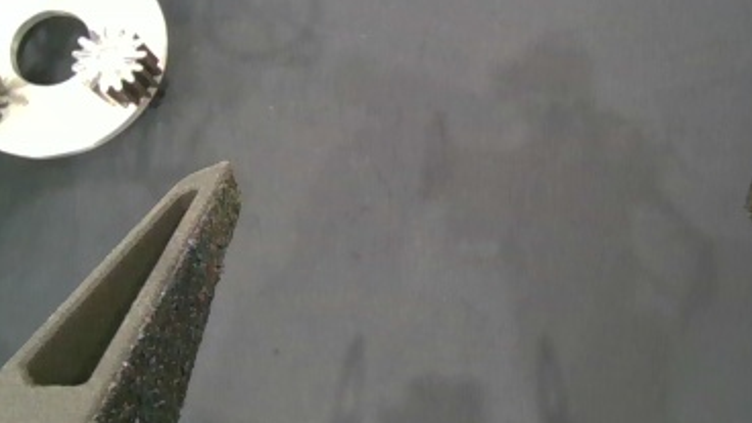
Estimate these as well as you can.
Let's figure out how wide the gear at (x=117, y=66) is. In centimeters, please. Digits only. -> 4.7
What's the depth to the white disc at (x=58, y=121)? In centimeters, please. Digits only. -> 39.8
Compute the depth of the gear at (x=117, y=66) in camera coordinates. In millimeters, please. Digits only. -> 378
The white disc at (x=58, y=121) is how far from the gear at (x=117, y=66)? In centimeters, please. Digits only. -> 5.8
